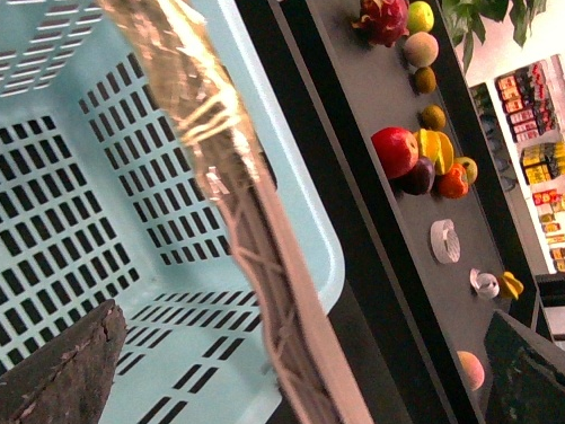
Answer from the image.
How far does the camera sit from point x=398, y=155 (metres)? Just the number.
0.873
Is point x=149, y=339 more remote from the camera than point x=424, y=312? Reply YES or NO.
NO
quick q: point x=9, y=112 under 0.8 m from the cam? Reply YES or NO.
YES
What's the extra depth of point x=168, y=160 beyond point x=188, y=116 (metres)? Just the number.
0.285
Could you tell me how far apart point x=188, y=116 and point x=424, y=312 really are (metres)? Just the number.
0.787
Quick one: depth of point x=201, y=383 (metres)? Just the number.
0.271
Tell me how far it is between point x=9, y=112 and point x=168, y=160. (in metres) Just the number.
0.137
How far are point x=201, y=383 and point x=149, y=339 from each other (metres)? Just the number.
0.094
